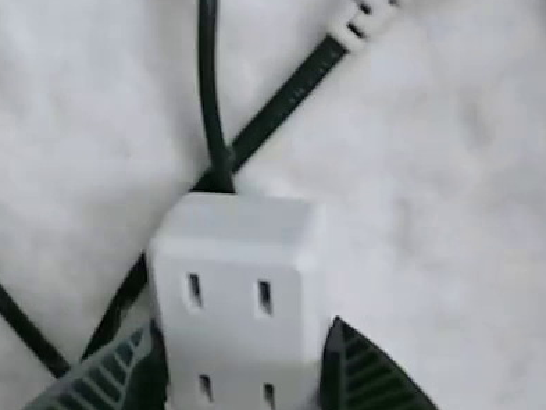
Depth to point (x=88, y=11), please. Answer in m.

0.116

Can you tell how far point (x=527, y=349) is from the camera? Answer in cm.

13.8

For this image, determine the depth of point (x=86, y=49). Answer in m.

0.118

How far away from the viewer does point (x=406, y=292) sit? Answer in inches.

5.3

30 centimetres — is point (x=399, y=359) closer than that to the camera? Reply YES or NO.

YES

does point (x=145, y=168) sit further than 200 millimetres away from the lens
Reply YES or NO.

NO

